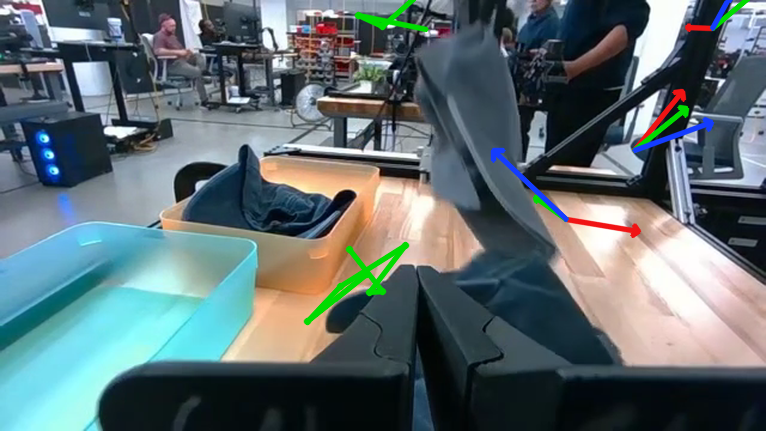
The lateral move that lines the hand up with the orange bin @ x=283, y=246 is 4.3 in left.
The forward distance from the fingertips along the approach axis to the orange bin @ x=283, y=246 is 9.7 in.
